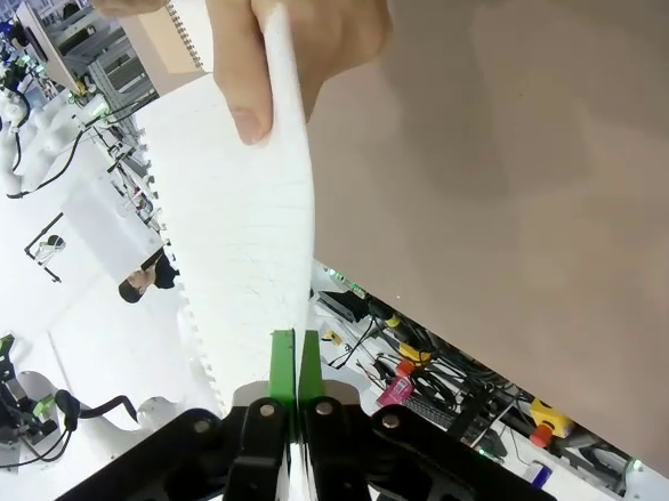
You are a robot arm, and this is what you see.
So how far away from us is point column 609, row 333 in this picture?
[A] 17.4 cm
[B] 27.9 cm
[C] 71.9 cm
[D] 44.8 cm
[B] 27.9 cm
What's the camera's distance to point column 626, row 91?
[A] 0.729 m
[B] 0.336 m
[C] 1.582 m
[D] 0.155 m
[D] 0.155 m
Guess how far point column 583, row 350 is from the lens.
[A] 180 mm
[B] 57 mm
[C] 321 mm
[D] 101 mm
[C] 321 mm
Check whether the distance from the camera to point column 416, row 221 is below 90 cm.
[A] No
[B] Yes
[B] Yes
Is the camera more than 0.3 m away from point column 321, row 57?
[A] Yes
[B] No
[B] No
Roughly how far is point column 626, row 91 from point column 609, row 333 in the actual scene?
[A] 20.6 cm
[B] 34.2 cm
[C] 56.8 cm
[A] 20.6 cm
